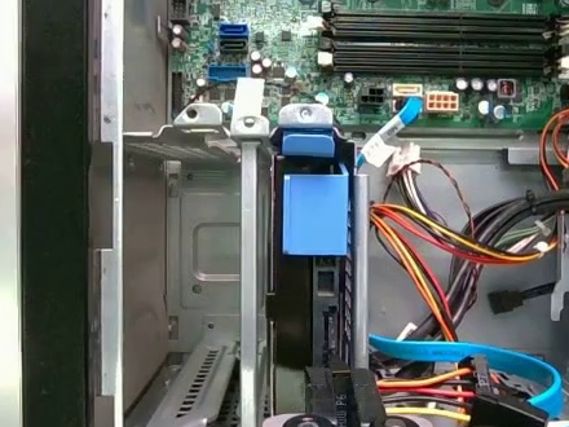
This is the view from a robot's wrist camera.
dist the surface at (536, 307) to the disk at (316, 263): 21.8 cm
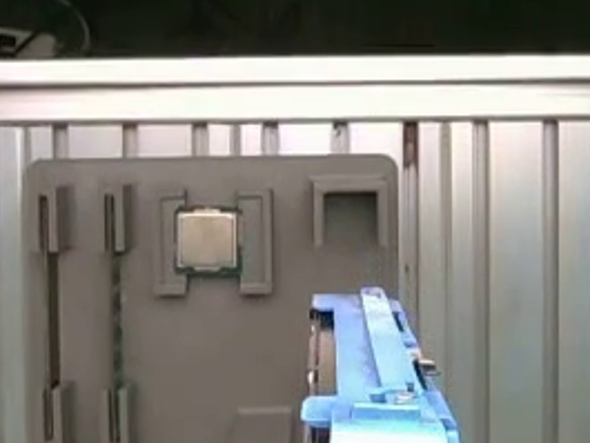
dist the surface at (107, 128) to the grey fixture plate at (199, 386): 15.5 cm
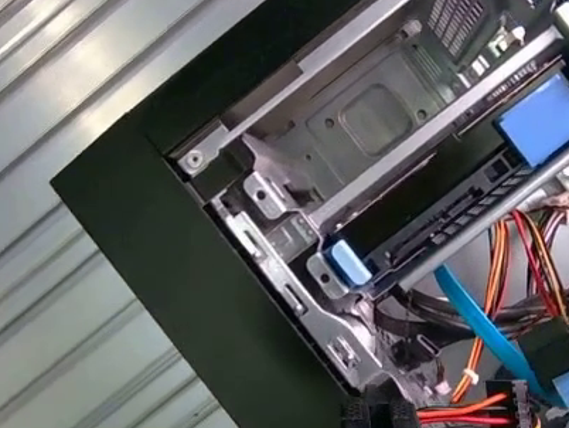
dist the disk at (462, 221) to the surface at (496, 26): 9.5 cm
